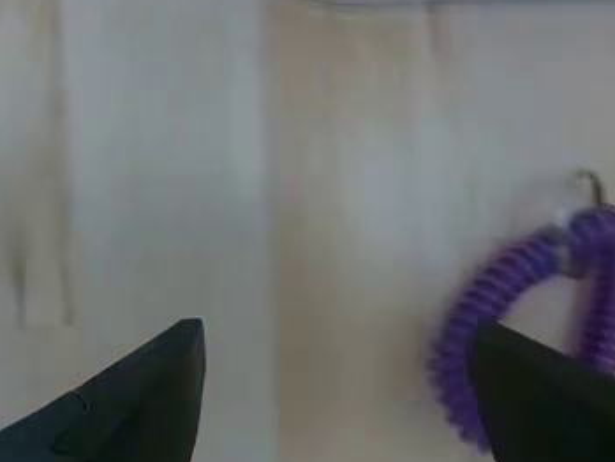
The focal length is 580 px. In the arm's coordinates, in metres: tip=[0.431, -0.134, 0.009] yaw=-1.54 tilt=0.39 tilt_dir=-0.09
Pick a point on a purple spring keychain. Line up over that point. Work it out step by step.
Purple spring keychain: pixel (600, 240)
Spot straight below the gripper: (327, 328)
Error right in the image ≈ 0.062 m
Error up in the image ≈ 0.019 m
Image right, in the arm's axes = (cos(yaw), sin(yaw)) = (cos(-1.54), sin(-1.54)) = (0.031, -1.000)
Image up, in the arm's axes = (-sin(yaw), cos(yaw)) = (1.000, 0.031)
Move = error right × image right + error up × image up = 0.062 × (0.031, -1.000) + 0.019 × (1.000, 0.031) = (0.021, -0.061) m
New position = tip + move = (0.431, -0.134) + (0.021, -0.061) = (0.452, -0.195) m
Distance to move = √(0.021² + (-0.061)²) = 0.065 m
Lined up before moving (within 0.02 m)? 0.065 ≥ 0.02, so no
